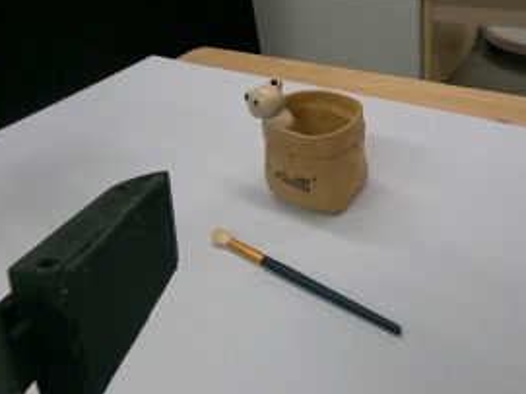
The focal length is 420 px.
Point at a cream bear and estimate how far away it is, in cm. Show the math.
Location: (264, 98)
Endpoints: (262, 86), (274, 125)
Apparent size = √((274 − 262)² + (125 − 86)²) = 41 px
Physical size ≈ 2.9 cm
Distance from the camera = focal length × physical size ÷ apparent size = 420 × 2.9 ÷ 41 = 29.7 cm
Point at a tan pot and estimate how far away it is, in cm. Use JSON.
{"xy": [317, 160], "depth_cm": 30.4}
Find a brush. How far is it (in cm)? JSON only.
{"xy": [222, 237], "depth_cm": 32.1}
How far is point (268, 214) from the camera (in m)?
0.344
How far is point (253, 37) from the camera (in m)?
1.856
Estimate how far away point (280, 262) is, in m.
0.294
